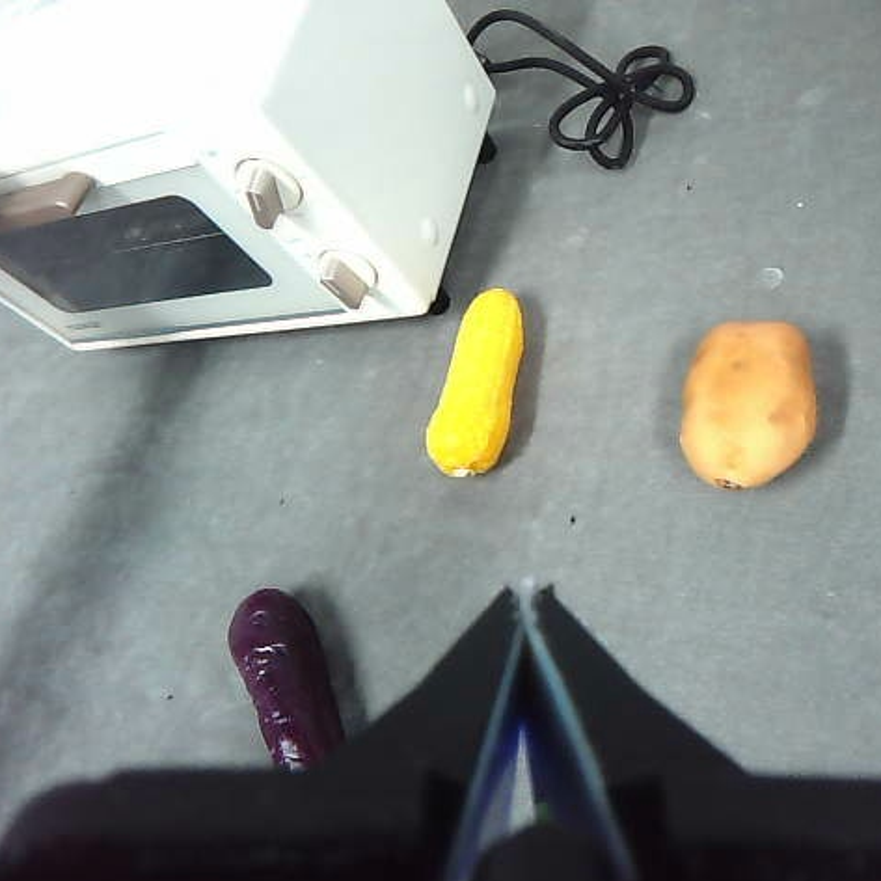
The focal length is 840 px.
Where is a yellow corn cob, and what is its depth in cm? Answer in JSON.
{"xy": [475, 382], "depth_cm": 49.1}
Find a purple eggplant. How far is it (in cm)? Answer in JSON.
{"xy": [282, 675], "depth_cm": 45.0}
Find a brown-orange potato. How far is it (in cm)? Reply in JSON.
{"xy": [749, 401], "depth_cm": 39.2}
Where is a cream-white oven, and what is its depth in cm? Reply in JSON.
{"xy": [239, 149], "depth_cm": 44.3}
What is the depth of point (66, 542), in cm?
63.4
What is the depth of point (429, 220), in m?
0.548
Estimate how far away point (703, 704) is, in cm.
38.9
